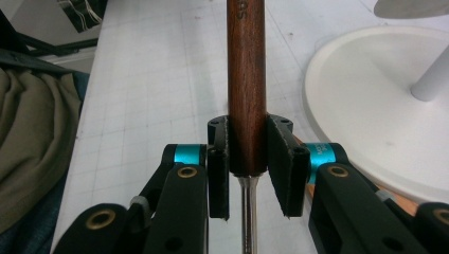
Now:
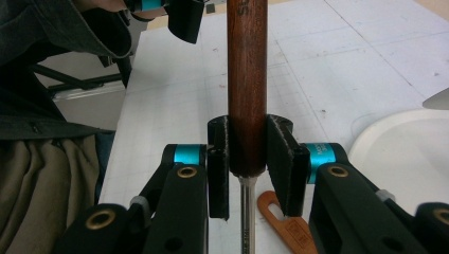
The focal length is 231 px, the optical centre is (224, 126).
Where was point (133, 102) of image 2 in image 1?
[112, 33]
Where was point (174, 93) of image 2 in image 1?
[152, 25]
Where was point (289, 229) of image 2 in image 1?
hidden
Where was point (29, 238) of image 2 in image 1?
[19, 146]
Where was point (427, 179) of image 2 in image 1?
[372, 76]
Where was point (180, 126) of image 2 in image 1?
[159, 51]
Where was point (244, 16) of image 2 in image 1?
moved
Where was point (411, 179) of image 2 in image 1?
[360, 77]
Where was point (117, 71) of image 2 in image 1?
[91, 37]
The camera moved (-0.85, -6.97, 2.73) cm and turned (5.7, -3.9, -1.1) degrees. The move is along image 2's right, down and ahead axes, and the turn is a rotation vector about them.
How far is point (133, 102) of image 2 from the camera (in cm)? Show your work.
In image 1: (112, 33)
Lens distortion: small
Corrected for the turn = (112, 33) rotated by (-5.7, 3.9, 1.1) degrees = (136, 59)
Parallax in y = 59 - 102 = -43 px
Pixels from centre = 59 - 126 = -67 px
Depth = (focal length * move down - pixels from centre * move ahead) / parallax = (231 * (-6.97) - (-67) * 2.73) / (-43) = (-1610.07 - (-182.91)) / (-43) = -1427.16 / (-43) = 33.2 cm
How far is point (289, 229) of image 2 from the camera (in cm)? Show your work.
In image 1: hidden, so can't triangulate
Estimated depth ≈ 18.7 cm
